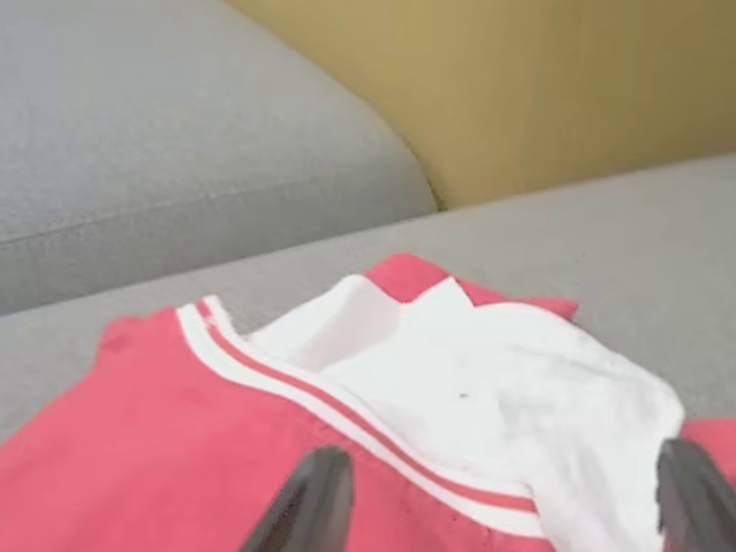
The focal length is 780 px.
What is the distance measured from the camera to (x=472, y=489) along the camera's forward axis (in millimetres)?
185

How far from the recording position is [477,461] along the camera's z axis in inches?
7.74

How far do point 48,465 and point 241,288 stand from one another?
7.07 inches

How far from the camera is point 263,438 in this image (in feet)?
0.624

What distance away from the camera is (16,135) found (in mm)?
545

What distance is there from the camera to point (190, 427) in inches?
7.77

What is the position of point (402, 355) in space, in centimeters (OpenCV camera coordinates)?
(1.1, 2.4, 23.4)

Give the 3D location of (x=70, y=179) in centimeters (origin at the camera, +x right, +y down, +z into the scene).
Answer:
(-17.7, -5.6, 51.8)

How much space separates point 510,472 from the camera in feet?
0.638

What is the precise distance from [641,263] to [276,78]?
0.400 meters

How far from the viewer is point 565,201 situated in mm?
472

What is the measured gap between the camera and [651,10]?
21.62 inches

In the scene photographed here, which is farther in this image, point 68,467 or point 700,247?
point 700,247

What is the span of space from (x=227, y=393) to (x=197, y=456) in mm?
27

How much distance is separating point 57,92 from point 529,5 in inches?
12.93

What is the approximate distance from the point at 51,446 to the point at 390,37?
529 mm

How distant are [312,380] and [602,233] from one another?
261 mm

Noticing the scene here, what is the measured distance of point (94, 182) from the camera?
1.702 feet

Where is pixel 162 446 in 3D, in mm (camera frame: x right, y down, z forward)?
(-49, 42, 193)
